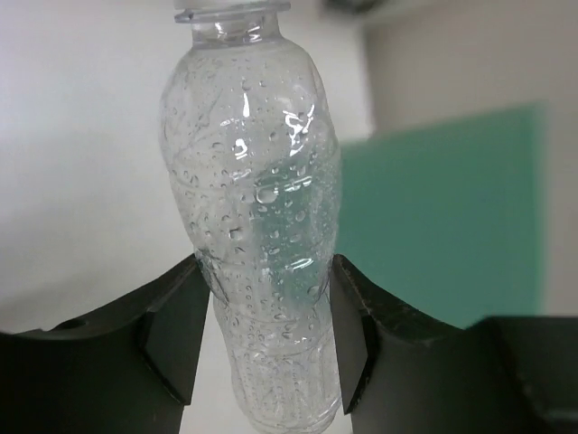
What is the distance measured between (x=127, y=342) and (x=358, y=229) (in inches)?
10.74

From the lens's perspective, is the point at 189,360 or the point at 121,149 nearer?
the point at 189,360

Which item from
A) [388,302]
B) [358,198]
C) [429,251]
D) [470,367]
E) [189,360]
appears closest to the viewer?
[470,367]

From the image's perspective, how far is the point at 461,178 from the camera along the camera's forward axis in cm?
26.8

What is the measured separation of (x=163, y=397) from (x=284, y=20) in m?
0.486

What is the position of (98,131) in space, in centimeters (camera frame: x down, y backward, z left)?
(-7.1, -28.0, 14.6)

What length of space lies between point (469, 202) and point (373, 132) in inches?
17.20

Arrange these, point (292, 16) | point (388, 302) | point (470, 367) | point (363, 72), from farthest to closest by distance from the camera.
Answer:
point (363, 72)
point (292, 16)
point (388, 302)
point (470, 367)

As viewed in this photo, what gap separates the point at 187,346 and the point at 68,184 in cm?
21.0

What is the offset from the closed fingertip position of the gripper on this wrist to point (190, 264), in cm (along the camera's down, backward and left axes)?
(-0.1, 2.2, 2.8)

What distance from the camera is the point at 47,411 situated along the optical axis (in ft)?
0.175

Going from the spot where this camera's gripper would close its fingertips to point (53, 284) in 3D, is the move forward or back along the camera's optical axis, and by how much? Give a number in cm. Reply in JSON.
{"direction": "forward", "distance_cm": 10.5}

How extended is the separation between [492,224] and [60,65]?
34.0 centimetres

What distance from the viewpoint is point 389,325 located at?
0.073m

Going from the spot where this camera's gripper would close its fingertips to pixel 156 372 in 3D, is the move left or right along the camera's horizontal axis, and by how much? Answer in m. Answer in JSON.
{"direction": "left", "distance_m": 0.026}

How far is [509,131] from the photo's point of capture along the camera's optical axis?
0.870 feet

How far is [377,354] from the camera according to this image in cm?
6.8

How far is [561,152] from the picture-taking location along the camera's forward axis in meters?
0.542

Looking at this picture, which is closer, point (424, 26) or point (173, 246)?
point (173, 246)

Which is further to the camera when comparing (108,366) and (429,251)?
(429,251)

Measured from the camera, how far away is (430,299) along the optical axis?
0.298 m

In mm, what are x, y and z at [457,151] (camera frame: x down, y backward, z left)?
(-53, -271, -135)

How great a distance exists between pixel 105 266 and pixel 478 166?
11.78 inches

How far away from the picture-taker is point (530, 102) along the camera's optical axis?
54.9 cm

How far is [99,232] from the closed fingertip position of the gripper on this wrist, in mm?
192

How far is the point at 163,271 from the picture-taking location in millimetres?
324

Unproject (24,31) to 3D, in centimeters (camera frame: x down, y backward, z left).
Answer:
(-13.1, -24.3, 17.8)
